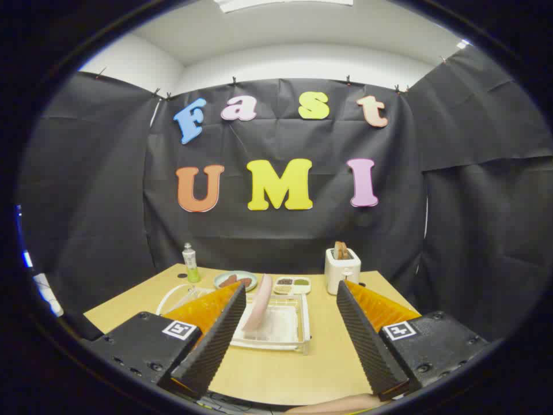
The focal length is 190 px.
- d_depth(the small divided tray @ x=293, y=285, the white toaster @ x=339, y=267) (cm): 11.4
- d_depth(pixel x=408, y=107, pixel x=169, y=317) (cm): 78.1
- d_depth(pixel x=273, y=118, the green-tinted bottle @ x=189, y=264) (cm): 26.9
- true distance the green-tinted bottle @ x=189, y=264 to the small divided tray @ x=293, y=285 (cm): 47.0
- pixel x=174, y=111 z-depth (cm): 102.0
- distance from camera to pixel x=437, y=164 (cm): 72.6
